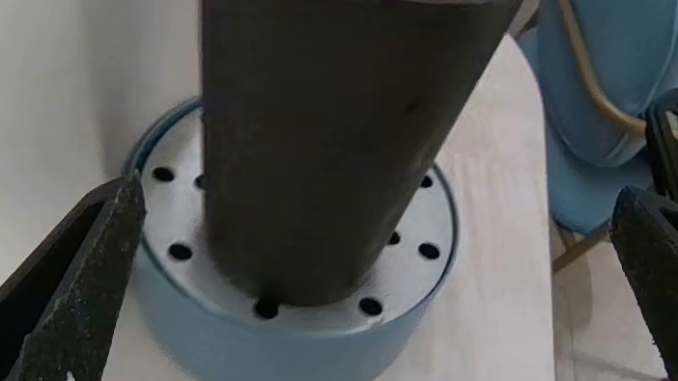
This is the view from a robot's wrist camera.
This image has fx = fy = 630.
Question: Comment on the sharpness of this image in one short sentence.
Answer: The image is somewhat soft and grainy, though the main shapes are still clear.

Question: how far away is the point at (331, 108) from the point at (64, 67)
Answer: Approx. 7.1 cm.

Question: What's the depth of the point at (331, 108) in this frame?
Answer: Approx. 13.8 cm.

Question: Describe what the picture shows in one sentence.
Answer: A dark, tapering object stands on a round grey-blue base with a ring of holes in its top, on a pale table between two black gripper fingers, with blue chairs in the background.

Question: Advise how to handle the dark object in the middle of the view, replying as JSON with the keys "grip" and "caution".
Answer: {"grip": "Close the jaws gently around its sides and lift it straight up.", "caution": "Avoid tilting it or knocking the round base beneath it."}

